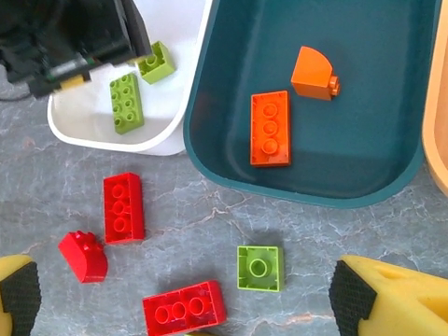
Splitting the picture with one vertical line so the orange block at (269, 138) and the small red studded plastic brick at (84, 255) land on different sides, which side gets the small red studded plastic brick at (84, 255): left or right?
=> Left
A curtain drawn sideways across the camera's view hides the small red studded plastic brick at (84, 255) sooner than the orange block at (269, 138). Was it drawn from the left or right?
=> Left
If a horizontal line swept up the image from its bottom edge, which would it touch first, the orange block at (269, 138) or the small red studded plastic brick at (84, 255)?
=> The small red studded plastic brick
